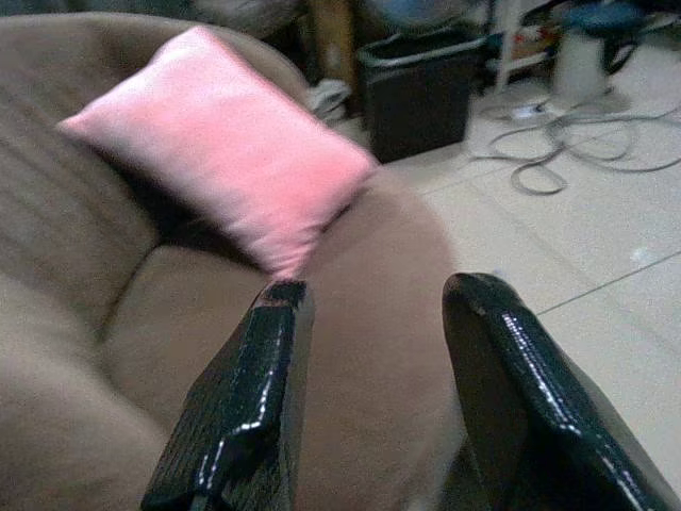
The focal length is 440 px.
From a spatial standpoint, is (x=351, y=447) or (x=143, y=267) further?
(x=143, y=267)

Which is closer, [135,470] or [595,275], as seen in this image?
[135,470]

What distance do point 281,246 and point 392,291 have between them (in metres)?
0.167

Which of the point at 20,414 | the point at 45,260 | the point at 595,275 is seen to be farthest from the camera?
the point at 595,275

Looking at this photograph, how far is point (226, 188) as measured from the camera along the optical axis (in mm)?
621

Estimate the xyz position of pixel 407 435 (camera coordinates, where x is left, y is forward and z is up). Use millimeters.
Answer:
(-71, 487, -203)

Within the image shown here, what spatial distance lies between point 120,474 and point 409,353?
1.069 feet

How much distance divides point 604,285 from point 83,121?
1141mm

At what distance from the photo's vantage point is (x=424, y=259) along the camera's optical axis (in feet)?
2.157

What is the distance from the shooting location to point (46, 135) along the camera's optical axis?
0.616m

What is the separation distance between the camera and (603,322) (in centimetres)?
99.3

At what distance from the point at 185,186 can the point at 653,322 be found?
1.022 meters

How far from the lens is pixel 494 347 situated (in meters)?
0.070

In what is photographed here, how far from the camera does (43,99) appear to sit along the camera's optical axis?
2.074ft

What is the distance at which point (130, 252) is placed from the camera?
697 mm

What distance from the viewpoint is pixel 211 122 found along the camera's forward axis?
2.112ft

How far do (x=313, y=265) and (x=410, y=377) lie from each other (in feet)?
0.702

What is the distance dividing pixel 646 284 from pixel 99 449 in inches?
46.11

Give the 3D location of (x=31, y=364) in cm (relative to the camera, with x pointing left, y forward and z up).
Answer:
(28.9, 40.4, -10.3)

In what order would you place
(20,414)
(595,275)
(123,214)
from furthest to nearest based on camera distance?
1. (595,275)
2. (123,214)
3. (20,414)

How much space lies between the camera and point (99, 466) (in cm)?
36.1

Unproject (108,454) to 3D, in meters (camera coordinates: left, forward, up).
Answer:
(0.203, 0.375, -0.172)

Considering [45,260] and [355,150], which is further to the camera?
[355,150]
